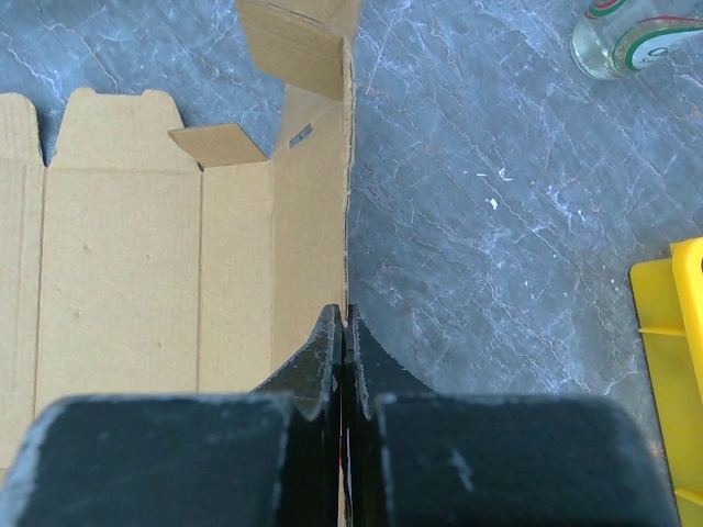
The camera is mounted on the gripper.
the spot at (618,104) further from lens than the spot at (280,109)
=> yes
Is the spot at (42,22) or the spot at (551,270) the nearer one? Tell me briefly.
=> The spot at (42,22) is nearer the lens.
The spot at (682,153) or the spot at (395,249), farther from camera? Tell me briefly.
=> I'd go with the spot at (682,153).
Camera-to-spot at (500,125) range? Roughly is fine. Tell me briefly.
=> 32 centimeters from the camera.
